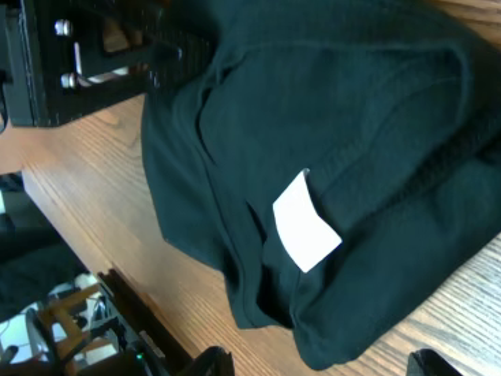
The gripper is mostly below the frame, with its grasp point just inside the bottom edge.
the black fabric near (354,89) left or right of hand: right
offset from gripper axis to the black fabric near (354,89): right: 15 millimetres; up: 39 millimetres
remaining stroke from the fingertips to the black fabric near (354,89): 123 millimetres
